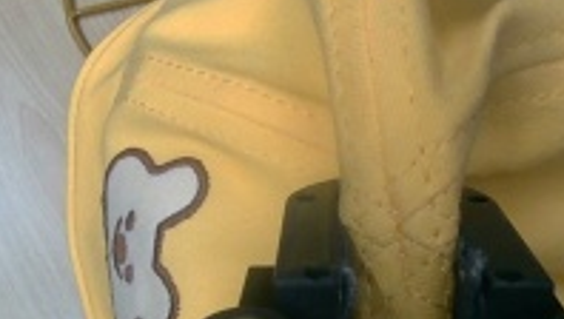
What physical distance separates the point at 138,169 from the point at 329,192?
4.9cm

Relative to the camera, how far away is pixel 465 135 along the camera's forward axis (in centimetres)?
8.9

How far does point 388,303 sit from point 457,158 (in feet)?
0.076

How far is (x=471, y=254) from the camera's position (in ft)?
0.269

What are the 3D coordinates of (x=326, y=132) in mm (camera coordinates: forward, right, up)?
(118, 9, 5)

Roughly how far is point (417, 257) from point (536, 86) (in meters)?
0.051

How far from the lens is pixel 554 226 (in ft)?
0.424

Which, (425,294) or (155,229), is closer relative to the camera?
(425,294)

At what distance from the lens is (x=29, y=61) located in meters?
0.391

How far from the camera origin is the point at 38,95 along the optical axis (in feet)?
1.267

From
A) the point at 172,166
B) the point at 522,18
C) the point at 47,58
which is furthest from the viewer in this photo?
the point at 47,58

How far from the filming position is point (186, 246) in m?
0.121

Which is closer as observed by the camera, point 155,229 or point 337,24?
point 337,24

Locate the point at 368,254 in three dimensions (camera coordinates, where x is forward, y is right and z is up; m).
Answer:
(0.087, 0.013, -0.014)

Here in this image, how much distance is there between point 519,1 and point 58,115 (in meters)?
0.327

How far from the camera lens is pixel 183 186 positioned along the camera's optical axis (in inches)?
4.91

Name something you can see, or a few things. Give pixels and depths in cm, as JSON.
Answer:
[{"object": "yellow hat", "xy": [405, 123], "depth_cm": 8.7}]

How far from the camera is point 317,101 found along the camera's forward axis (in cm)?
11.8
